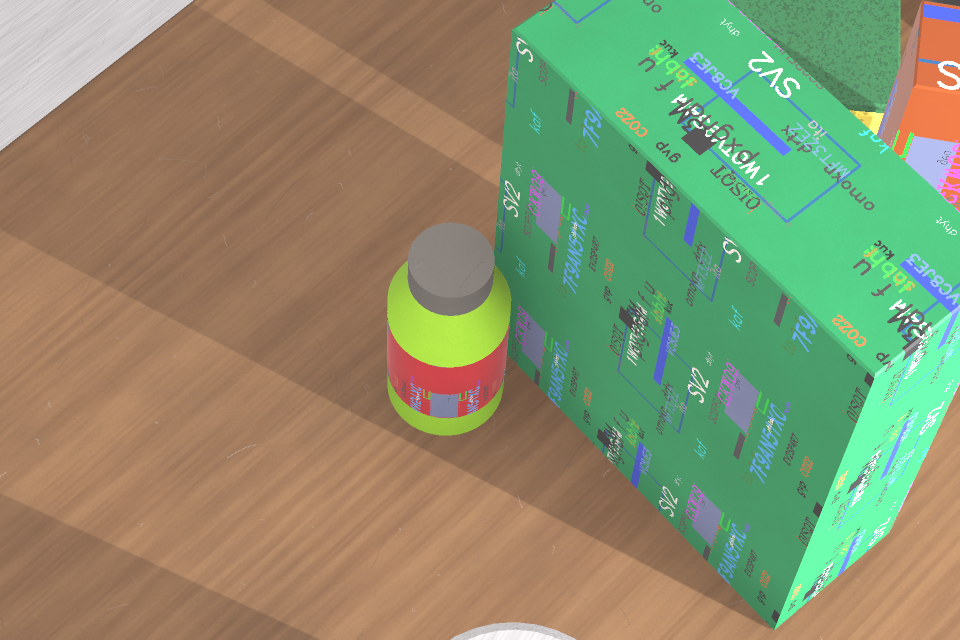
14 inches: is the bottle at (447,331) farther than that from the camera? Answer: Yes
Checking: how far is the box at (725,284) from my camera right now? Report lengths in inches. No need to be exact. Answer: 28 inches
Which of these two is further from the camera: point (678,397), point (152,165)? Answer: Point (152,165)
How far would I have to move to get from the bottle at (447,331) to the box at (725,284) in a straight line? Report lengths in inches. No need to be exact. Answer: 5 inches
